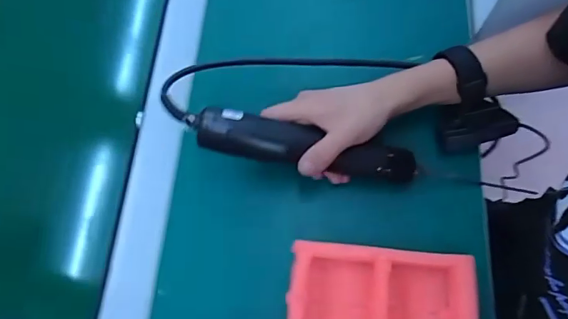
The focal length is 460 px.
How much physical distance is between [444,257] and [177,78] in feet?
0.934

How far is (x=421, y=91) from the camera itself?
404 millimetres

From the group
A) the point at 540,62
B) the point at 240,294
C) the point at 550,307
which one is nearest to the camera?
the point at 550,307

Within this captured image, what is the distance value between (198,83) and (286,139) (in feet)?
0.365

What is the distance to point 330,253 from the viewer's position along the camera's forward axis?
0.377 m

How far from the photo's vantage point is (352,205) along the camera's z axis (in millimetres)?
483

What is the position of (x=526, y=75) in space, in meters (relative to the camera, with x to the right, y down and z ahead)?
(0.224, -0.078, 0.414)

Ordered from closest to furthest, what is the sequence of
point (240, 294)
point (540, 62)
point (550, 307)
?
point (550, 307), point (540, 62), point (240, 294)

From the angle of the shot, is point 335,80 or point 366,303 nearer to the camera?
point 366,303

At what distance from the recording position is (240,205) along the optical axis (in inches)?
19.23

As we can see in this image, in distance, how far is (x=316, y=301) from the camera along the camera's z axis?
0.390 metres

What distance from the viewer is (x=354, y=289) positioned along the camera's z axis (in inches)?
15.37

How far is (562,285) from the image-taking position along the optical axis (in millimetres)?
332

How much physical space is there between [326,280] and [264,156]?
0.119 metres

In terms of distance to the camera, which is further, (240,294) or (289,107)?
(240,294)

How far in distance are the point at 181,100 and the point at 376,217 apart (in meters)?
0.230

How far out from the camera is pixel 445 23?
0.555 m

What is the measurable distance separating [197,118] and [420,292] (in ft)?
0.786

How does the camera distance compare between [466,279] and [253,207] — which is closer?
[466,279]

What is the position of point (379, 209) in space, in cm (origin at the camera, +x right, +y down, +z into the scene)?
(10.1, 5.2, 47.7)

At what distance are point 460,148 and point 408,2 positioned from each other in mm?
213

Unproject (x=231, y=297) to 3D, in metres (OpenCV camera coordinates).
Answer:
(-0.054, 0.143, 0.478)

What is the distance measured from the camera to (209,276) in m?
0.481
